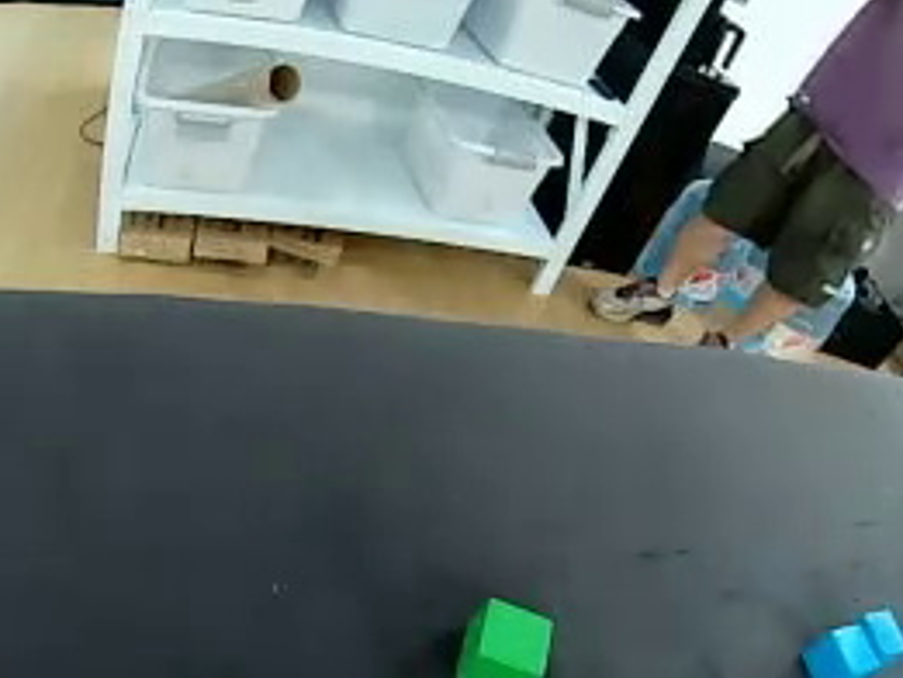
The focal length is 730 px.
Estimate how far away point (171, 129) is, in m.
1.248
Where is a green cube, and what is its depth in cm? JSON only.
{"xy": [503, 645], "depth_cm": 29.4}
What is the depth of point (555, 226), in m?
1.838
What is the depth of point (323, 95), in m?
1.709
